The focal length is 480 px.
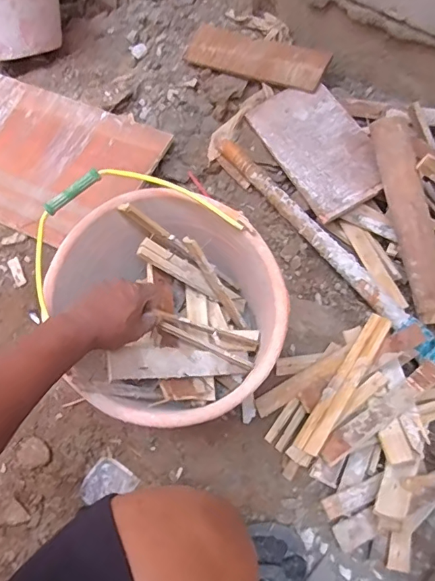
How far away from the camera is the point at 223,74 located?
1071 millimetres

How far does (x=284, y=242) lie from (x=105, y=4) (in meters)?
0.891

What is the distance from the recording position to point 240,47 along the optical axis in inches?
42.51

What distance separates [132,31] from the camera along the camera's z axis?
1.186 meters

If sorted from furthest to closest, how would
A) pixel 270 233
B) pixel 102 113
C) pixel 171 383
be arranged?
pixel 102 113 > pixel 270 233 > pixel 171 383

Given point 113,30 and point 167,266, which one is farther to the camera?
point 113,30

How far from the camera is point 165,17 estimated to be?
117.9 cm

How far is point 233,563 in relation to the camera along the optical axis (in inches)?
10.82

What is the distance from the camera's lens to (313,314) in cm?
79.5

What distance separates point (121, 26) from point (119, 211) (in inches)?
31.47

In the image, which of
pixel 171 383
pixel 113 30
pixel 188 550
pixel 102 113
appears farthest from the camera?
pixel 113 30

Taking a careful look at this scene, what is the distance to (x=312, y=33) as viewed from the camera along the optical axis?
1.061 m

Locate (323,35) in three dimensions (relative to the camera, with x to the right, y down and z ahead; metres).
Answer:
(0.232, -0.558, 1.049)

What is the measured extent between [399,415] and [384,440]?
0.042 m

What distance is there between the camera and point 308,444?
663 millimetres

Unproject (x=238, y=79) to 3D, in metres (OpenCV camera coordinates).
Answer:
(0.047, -0.465, 1.053)

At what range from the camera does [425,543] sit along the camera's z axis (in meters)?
0.669

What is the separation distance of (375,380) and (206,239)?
0.322 m

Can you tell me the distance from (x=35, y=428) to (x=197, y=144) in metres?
0.640

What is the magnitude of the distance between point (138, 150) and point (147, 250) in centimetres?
37.9

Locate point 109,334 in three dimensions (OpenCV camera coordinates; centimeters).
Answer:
(-11.9, 4.8, 52.4)

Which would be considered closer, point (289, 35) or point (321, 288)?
point (321, 288)

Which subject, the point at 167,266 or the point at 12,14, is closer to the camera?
the point at 167,266
